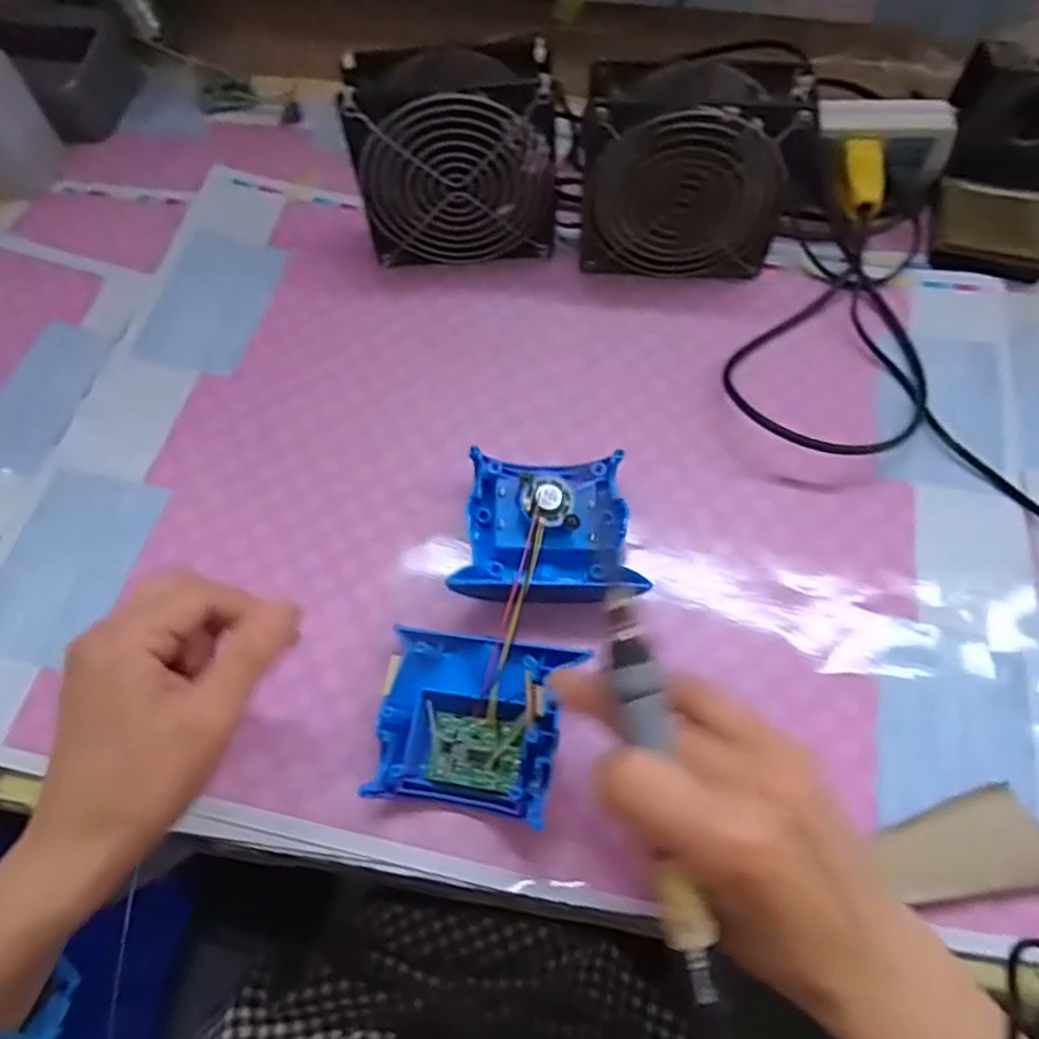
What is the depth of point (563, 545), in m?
0.349
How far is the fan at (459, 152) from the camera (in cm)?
44.0
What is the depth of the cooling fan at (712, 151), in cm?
43.1
